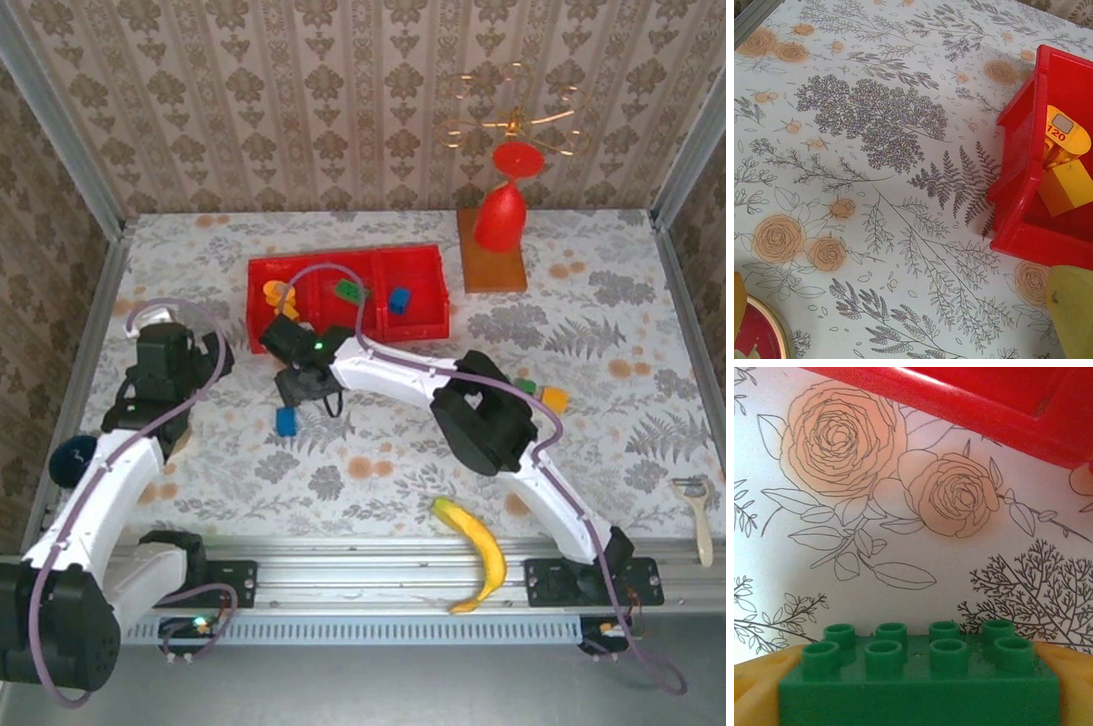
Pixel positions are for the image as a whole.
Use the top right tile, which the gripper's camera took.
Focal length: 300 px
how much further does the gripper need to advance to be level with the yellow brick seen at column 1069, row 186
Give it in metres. 0.158 m.
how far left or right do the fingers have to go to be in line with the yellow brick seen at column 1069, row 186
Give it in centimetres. Right 15.3 cm.
